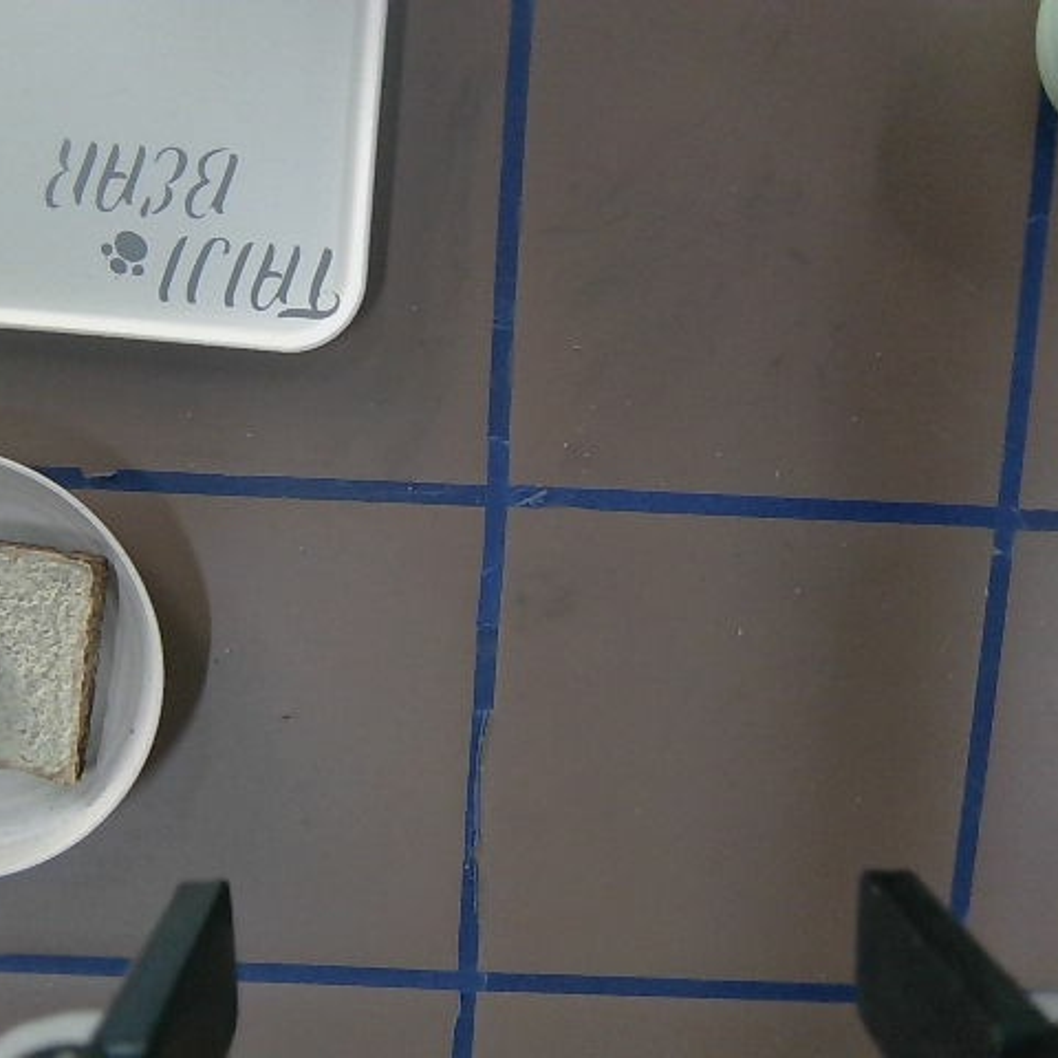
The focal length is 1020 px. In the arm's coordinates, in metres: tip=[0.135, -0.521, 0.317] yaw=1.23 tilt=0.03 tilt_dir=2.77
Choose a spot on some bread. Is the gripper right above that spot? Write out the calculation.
Bread: at (34, 600)
Going straight down, the gripper lands at: (490, 611)
Error right in the image ≈ -0.204 m
Error up in the image ≈ 0.012 m
Image right, in the arm's axes = (cos(yaw), sin(yaw)) = (cos(1.23), sin(1.23)) = (0.334, 0.942)
Image up, in the arm's axes = (-sin(yaw), cos(yaw)) = (-0.942, 0.334)
Move = error right × image right + error up × image up = -0.204 × (0.334, 0.942) + 0.012 × (-0.942, 0.334) = (-0.079, -0.188) m
Goal = tip + move = (0.135, -0.521) + (-0.079, -0.188) = (0.056, -0.709) m
Length of the move = √((-0.079)² + (-0.188)²) = 0.204 m
Lined up (within 0.02 m)? 0.204 ≥ 0.02, so no
